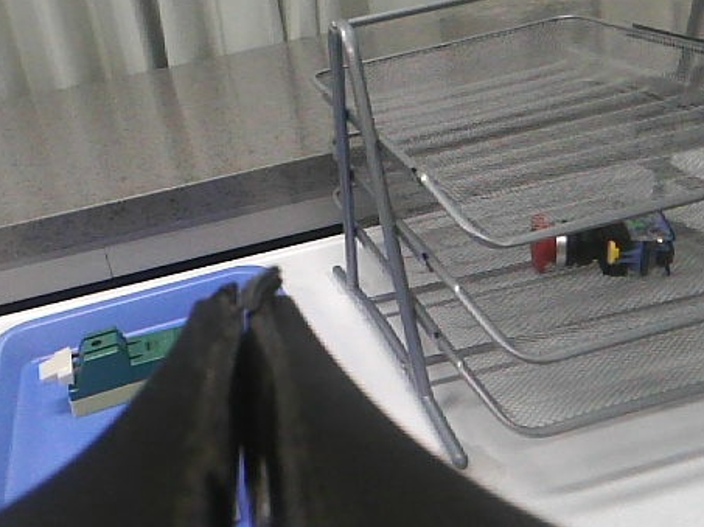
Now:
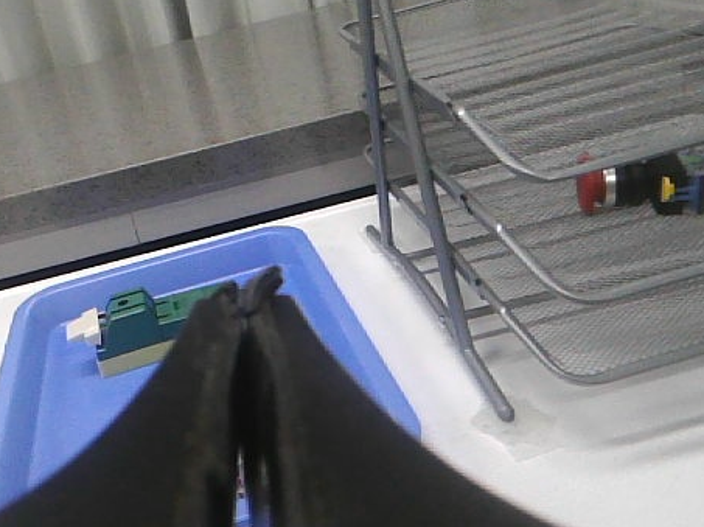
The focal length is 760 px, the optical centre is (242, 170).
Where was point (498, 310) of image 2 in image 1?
[453, 361]
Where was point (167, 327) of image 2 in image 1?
[138, 368]
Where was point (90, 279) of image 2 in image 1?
[65, 315]
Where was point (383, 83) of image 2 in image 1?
[352, 131]
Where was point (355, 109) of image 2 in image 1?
[325, 152]
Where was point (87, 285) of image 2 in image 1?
[62, 321]
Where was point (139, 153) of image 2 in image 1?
[114, 189]
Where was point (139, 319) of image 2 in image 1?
[111, 360]
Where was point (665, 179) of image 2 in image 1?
[612, 243]
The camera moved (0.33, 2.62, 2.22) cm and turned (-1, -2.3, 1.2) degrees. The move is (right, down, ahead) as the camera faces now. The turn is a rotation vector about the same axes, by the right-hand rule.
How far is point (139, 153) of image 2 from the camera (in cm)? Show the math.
In image 1: (114, 189)
Lens distortion: small
Without the rotation = (114, 189) rotated by (1, 2.3, -1.2) degrees = (145, 178)
Disparity in y = 178 − 153 = 25 px
Pixels from centre = 178 − 170 = 8 px
Depth = (focal length × move down − pixels from centre × move ahead) / disparity = (760 × 2.62 − 8 × 2.22) / 25 = (1991.2 − 17.76) / 25 = 1973.44 / 25 = 78.9 cm
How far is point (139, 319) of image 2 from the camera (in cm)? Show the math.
In image 1: (111, 360)
Lens distortion: small
Without the rotation = (111, 360) rotated by (1, 2.3, -1.2) degrees = (147, 347)
Disparity in y = 347 − 319 = 28 px
Pixels from centre = 347 − 170 = 177 px
Depth = (focal length × move down − pixels from centre × move ahead) / disparity = (760 × 2.62 − 177 × 2.22) / 28 = (1991.2 − 392.94) / 28 = 1598.26 / 28 = 57.1 cm
